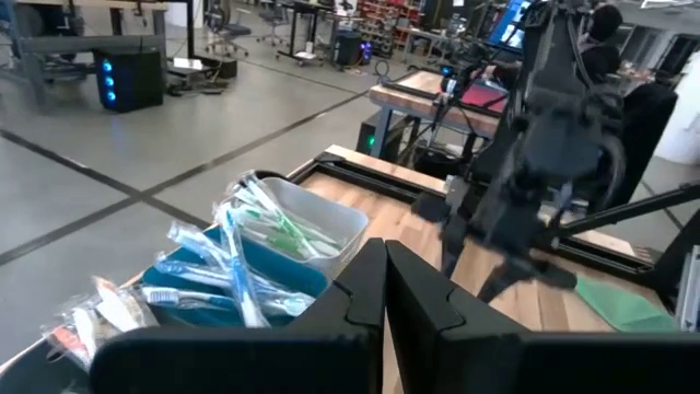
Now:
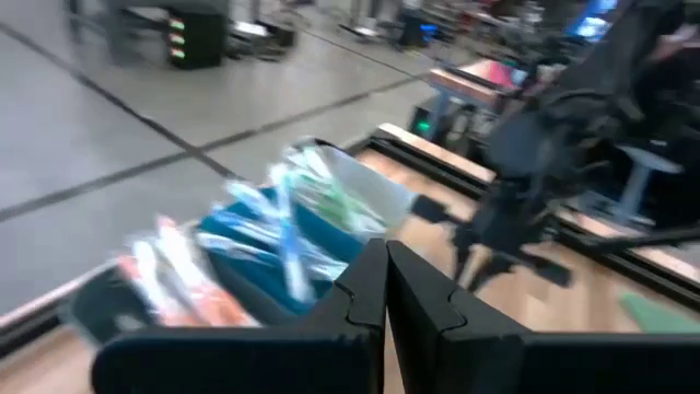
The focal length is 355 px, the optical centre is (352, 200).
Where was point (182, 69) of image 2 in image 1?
[119, 112]
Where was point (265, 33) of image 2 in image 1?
[203, 67]
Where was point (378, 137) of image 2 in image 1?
[324, 160]
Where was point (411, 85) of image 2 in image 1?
[356, 103]
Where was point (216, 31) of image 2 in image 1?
[152, 70]
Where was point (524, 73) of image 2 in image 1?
[454, 82]
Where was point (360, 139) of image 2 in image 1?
[307, 164]
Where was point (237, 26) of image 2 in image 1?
[174, 63]
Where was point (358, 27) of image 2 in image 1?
[296, 52]
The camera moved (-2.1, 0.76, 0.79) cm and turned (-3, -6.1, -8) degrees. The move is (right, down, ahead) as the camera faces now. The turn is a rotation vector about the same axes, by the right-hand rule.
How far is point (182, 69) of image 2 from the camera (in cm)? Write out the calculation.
In image 1: (119, 112)
Lens distortion: small
Without the rotation = (119, 112) rotated by (3, 6.1, 8) degrees = (181, 70)
Parallax in x = 181 − 182 = -1 px, too small to triangulate
Estimated depth ≈ 324.0 cm
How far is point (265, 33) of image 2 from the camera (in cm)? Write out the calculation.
In image 1: (203, 67)
Lens distortion: small
Without the rotation = (203, 67) rotated by (3, 6.1, 8) degrees = (263, 34)
Parallax in x = 263 − 265 = -2 px, too small to triangulate
Estimated depth ≈ 426.7 cm
